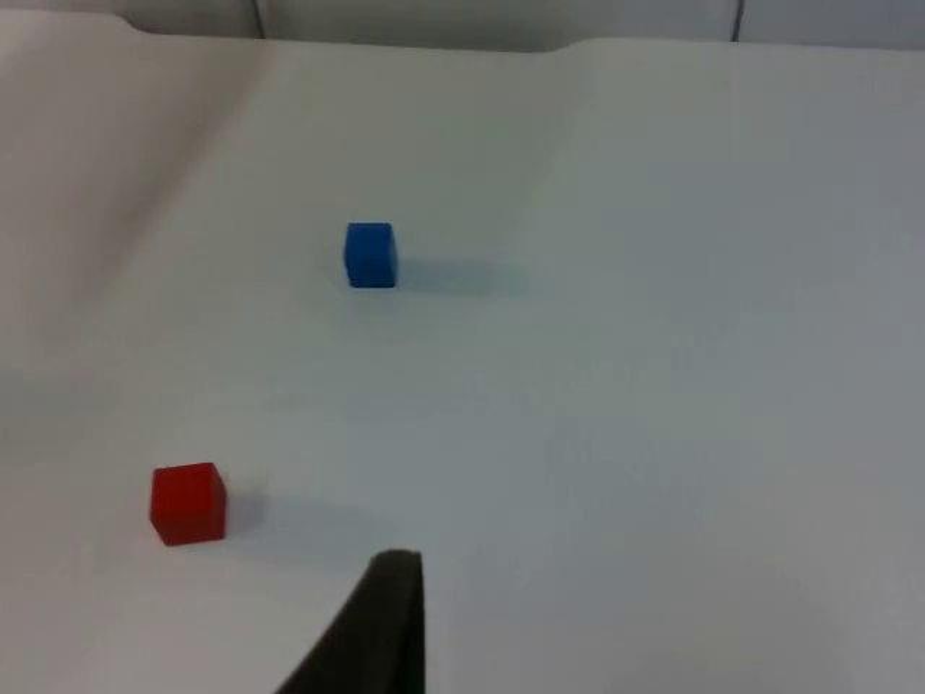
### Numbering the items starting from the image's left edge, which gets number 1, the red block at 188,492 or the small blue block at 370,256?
the red block

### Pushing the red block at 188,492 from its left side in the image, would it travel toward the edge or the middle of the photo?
the middle

